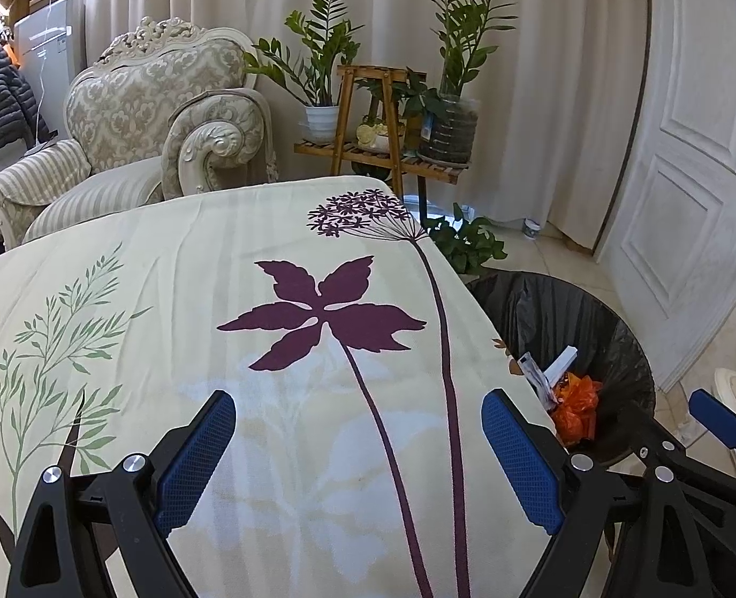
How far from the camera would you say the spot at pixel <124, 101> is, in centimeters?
101.5 cm
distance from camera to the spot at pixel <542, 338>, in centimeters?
38.2 cm
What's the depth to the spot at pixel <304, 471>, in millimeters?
142 mm
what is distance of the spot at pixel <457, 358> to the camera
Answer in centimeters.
19.7 cm
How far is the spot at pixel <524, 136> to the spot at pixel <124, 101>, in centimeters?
189.8 cm
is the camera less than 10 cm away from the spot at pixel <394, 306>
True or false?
False
